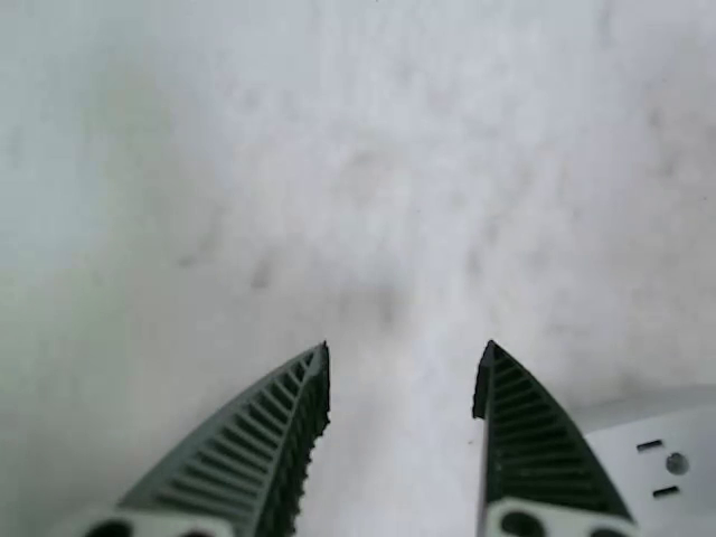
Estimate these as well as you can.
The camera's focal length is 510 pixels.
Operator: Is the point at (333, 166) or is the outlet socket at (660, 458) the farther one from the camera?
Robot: The point at (333, 166)
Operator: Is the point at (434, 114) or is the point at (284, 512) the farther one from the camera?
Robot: The point at (434, 114)
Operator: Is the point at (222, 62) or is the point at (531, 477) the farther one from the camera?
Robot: The point at (222, 62)
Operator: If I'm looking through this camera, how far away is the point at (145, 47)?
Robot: 160 mm
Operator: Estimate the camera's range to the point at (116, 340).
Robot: 157 mm
